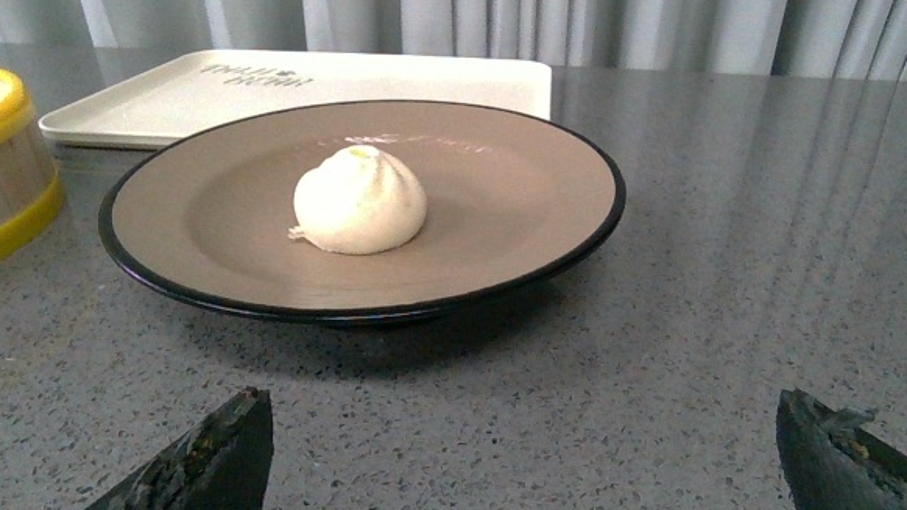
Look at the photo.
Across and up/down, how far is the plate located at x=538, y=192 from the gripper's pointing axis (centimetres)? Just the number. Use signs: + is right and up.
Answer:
2.9, -4.9
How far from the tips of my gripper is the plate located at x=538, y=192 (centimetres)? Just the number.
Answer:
21.0
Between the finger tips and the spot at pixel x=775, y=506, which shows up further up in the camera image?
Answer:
the finger tips
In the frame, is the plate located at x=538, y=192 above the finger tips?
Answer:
yes
